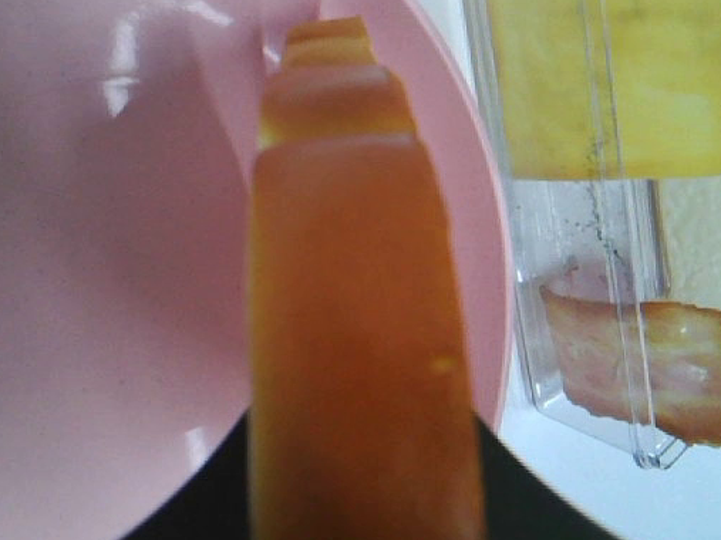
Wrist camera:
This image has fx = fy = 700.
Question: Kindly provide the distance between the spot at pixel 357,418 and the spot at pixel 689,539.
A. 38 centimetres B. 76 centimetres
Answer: A

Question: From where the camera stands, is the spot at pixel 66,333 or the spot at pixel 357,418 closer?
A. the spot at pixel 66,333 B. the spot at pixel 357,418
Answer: B

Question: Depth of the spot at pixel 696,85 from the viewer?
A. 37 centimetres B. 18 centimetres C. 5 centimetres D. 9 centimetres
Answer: B

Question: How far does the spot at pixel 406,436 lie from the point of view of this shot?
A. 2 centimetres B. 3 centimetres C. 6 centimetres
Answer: C

